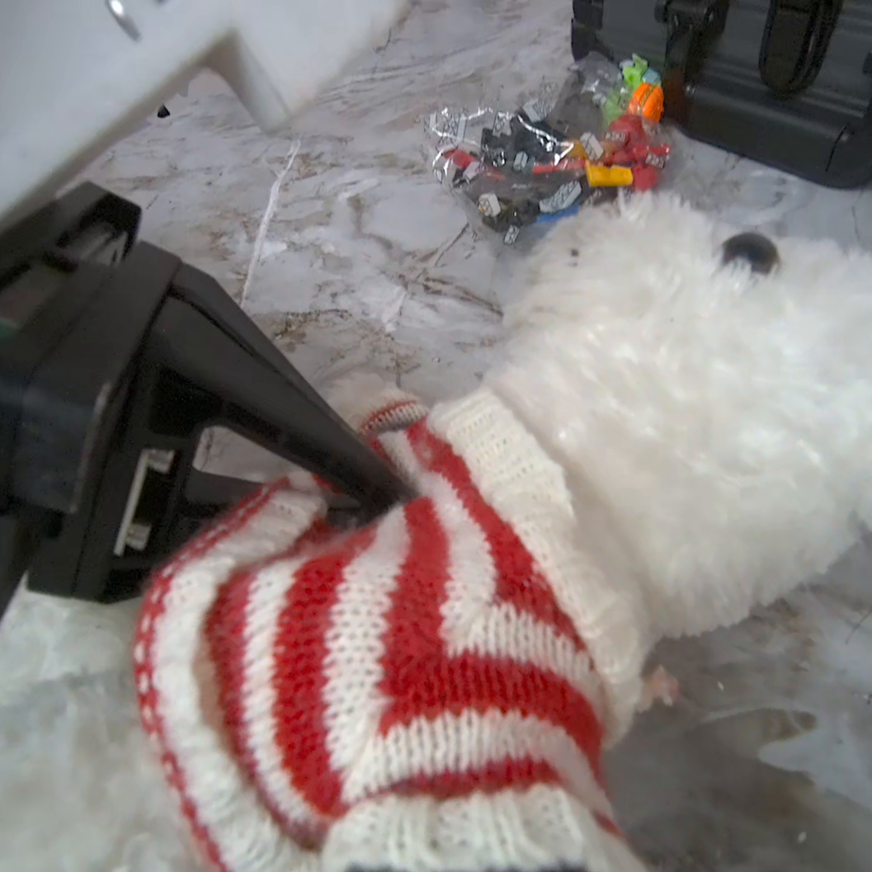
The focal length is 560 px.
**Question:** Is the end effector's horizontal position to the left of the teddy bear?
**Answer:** No

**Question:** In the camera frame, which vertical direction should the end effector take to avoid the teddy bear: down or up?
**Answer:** Down

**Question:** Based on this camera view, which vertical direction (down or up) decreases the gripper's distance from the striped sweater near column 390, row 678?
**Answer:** Up

